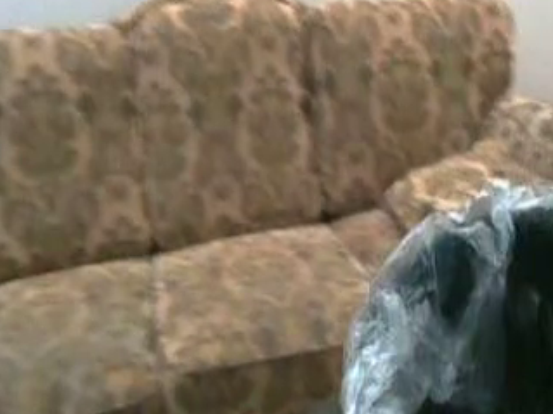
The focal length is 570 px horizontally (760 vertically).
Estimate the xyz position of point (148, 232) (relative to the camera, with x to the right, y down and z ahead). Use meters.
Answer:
(-0.376, 0.057, 1.703)

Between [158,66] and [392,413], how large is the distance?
5.221ft

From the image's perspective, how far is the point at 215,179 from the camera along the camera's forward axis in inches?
68.41

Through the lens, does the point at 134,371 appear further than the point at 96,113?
No

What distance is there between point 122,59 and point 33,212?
0.409m

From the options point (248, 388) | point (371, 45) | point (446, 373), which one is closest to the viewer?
point (446, 373)

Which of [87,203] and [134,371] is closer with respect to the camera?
[134,371]

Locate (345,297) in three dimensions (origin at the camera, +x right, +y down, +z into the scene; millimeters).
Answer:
(168, 161, 1345)

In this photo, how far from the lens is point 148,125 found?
1704 millimetres

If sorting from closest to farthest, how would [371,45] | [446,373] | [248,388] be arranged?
[446,373] < [248,388] < [371,45]

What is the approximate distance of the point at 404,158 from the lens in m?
1.832

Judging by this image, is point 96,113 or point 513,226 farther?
point 96,113

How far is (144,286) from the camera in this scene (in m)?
1.536

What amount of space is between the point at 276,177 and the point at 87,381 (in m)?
0.786

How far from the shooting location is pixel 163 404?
1191mm

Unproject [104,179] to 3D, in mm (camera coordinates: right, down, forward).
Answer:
(-492, -61, 1672)

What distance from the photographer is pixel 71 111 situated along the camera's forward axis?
1.650 m

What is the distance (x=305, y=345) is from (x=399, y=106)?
83.4 centimetres

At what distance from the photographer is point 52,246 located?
5.369 ft

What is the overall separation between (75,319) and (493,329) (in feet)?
4.206

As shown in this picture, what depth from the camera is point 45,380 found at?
1.190 metres

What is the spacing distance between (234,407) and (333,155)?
802 millimetres

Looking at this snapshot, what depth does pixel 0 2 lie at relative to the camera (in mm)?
1831
